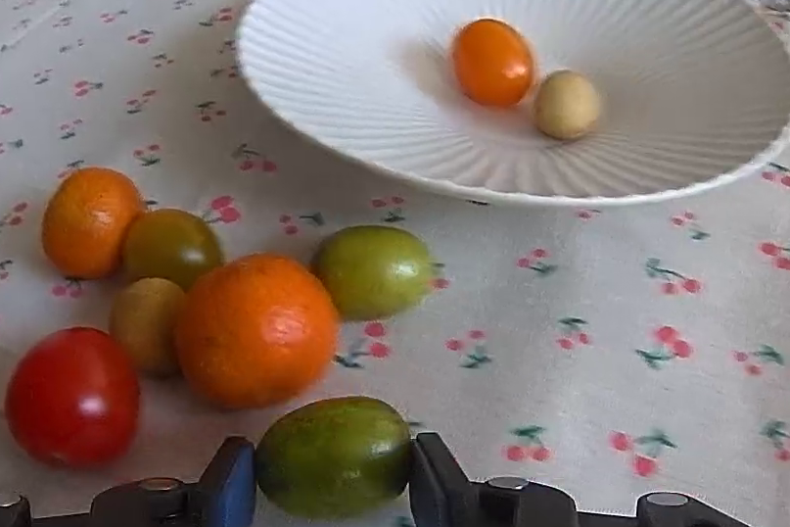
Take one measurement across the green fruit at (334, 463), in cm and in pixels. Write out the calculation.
Real size ≈ 2.4 cm
Opposite edges: (332, 399), (337, 519)
Apparent size = sqrt((337 - 332)^2 + (519 - 399)^2) = 120 px
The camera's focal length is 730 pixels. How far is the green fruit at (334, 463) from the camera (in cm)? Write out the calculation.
Distance from the camera = focal length * real size / apparent size = 730 * 2.4 / 120 = 14.6 cm
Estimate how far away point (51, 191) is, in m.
0.275
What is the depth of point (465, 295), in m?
0.218
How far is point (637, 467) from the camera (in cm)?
17.1
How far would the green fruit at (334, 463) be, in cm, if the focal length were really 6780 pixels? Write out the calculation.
Distance from the camera = focal length * real size / apparent size = 6780 * 2.4 / 120 = 135.6 cm
